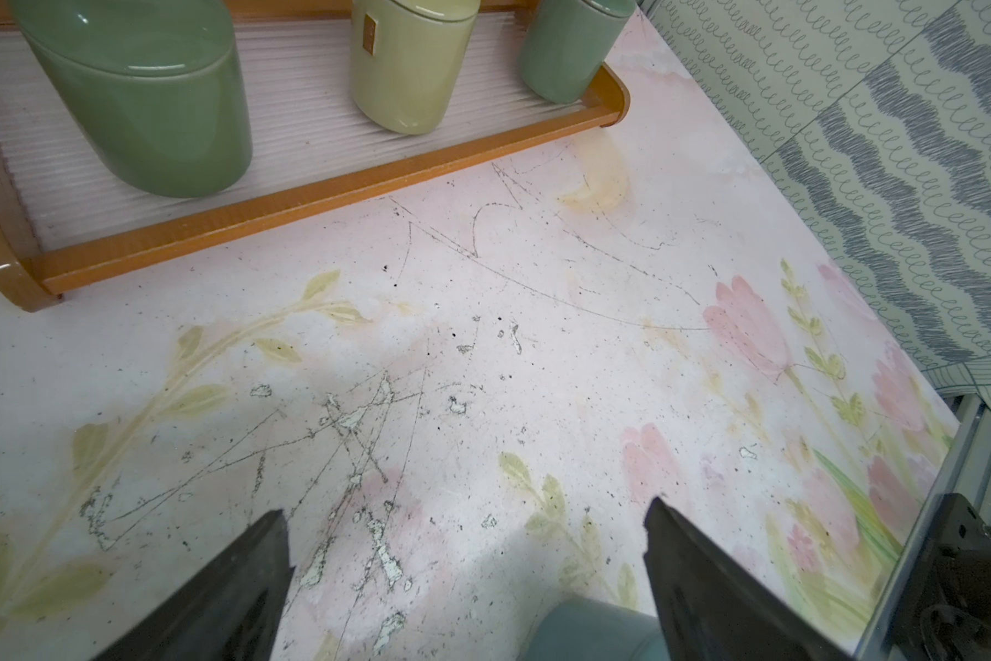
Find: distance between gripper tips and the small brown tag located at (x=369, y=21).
roughly 27 centimetres
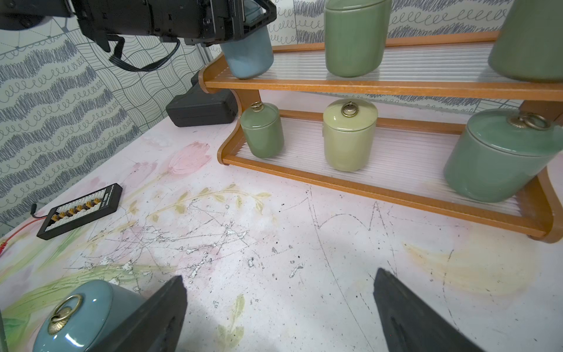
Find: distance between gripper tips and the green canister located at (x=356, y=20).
roughly 25 centimetres
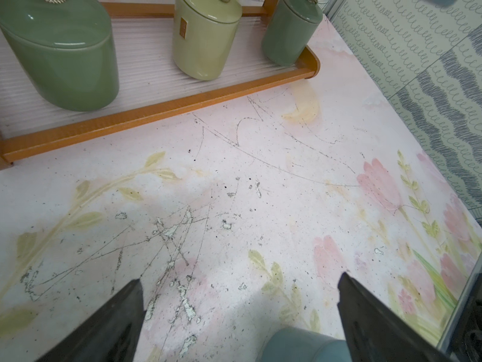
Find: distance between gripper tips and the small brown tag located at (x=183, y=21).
roughly 27 centimetres
